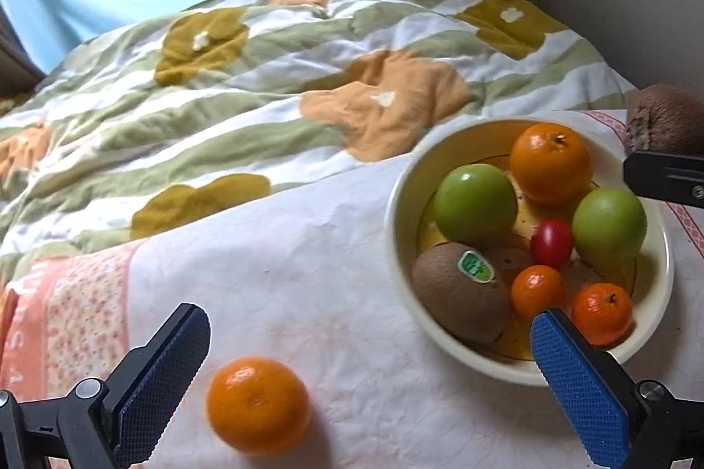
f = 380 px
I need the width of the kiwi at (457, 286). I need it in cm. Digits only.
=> 4.2
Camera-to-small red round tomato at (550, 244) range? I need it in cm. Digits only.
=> 21.6
